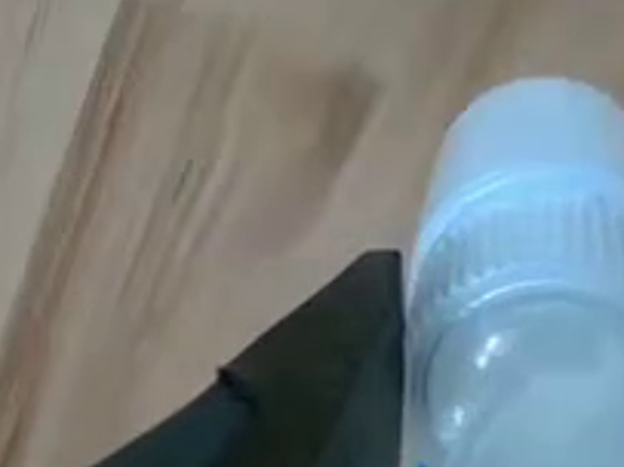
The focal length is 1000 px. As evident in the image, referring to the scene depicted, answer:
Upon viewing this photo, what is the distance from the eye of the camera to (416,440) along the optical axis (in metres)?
0.103

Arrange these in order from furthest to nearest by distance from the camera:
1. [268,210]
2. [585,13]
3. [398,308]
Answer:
[268,210] → [585,13] → [398,308]

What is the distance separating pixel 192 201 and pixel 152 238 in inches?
0.41

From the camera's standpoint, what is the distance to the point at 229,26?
0.537ft

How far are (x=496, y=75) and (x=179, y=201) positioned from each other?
59mm

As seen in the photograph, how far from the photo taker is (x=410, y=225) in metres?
0.174

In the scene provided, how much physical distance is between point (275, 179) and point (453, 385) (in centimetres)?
8.2

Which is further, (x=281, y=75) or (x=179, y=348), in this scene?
(x=179, y=348)

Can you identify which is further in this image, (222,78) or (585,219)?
(222,78)

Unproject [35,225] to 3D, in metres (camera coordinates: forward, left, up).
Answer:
(0.185, 0.047, 0.002)

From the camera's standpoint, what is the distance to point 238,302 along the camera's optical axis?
0.185 meters

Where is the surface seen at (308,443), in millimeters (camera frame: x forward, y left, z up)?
(68, 0, -14)

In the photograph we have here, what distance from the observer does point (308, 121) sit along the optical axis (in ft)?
0.553

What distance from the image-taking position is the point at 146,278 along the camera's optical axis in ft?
0.609

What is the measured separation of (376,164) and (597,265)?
3.07 inches

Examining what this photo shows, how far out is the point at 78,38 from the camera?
0.169 m

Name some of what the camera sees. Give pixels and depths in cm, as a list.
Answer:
- cap [545,198]: 10.7 cm
- small white medicine bottle [545,342]: 9.5 cm

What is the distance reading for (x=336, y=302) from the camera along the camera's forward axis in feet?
0.304
